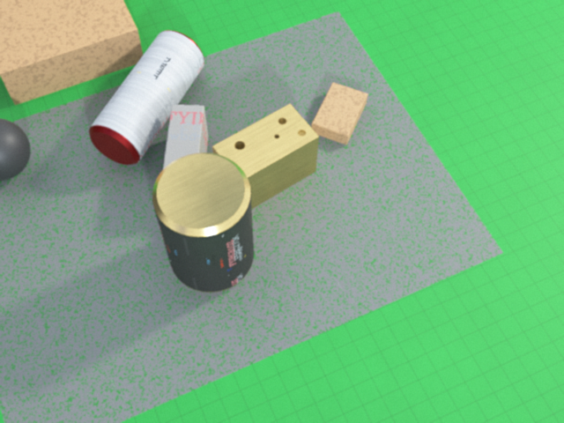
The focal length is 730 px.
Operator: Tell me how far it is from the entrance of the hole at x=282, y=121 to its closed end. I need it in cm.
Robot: about 0.7cm
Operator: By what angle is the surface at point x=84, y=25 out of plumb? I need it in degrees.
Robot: about 90°
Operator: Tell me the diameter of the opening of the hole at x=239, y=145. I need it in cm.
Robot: about 1.0cm
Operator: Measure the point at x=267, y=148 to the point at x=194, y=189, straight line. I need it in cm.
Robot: about 10.6cm
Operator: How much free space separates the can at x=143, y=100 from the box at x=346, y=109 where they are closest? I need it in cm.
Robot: about 12.4cm
